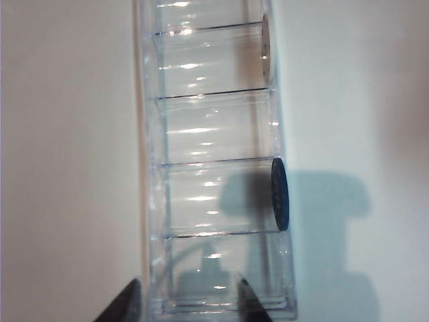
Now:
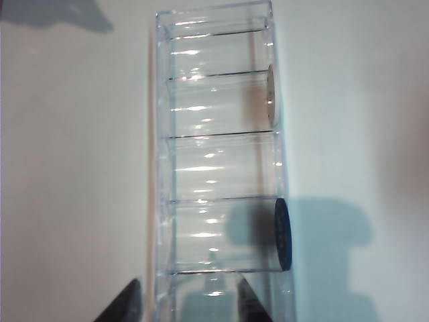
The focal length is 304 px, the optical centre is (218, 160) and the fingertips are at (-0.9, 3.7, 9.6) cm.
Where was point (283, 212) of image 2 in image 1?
[279, 172]
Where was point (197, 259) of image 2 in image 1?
[192, 223]
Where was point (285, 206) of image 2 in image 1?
[282, 165]
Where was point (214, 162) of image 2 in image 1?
[208, 123]
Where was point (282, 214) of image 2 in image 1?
[278, 173]
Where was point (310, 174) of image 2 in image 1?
[308, 134]
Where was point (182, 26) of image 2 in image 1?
out of view
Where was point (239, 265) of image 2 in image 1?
[235, 227]
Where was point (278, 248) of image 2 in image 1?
[275, 209]
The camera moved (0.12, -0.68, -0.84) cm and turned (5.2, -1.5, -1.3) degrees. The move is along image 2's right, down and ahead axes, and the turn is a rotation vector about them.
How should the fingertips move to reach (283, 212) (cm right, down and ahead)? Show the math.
Match in image 1: (279, 172)
Lens distortion: small
Without the rotation = (279, 172) rotated by (-5.2, 1.5, 1.3) degrees = (287, 201)
Parallax in y = 201 - 212 = -11 px
Pixels from centre = 201 - 160 = 41 px
Depth = (focal length × move down - pixels from centre × move ahead) / parallax = (304 × (-0.68) - 41 × (-0.84)) / (-11) = (-206.72 - (-34.44)) / (-11) = -172.28 / (-11) = 15.7 cm
Right of the camera = (x - centre x) × depth / focal length = (283 - 218) × 15.7 / 304 = 3.4 cm
Down from the camera = (y - centre y) × depth / focal length = (212 - 160) × 15.7 / 304 = 2.7 cm
From the fingertips = (right, down, depth) - fingertips = (3.4, 2.7, 15.7) - (-0.9, 3.7, 9.6) = (4.3, -1.0, 6.1) cm
Between the fingers? no
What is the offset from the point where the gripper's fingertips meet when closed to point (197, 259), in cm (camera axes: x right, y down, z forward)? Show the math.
Match in image 1: (192, 223)
Lens distortion: small
Without the rotation = (192, 223) rotated by (-5.2, 1.5, 1.3) degrees = (198, 252)
Parallax in y = 252 - 259 = -7 px, too small to triangulate
Depth by eye ≈ 18.9 cm
Right of the camera = (x - centre x) × depth / focal length = (197 - 218) × 18.9 / 304 = -1.3 cm
Down from the camera = (y - centre y) × depth / focal length = (259 - 160) × 18.9 / 304 = 6.2 cm
From the fingertips = (right, down, depth) - fingertips = (-1.3, 6.2, 18.9) - (-0.9, 3.7, 9.6) = (-0.4, 2.5, 9.3) cm
Between the fingers? no
